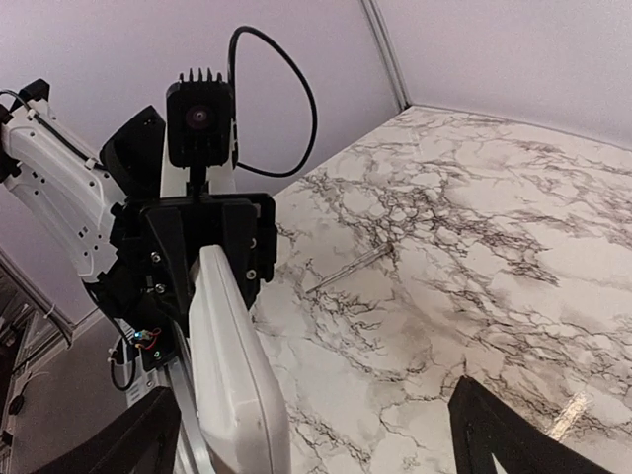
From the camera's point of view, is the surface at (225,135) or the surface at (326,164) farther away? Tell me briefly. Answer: The surface at (326,164) is further.
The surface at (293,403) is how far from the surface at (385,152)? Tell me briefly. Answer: Estimated: 50.8 cm.
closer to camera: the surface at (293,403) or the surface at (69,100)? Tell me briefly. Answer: the surface at (293,403)
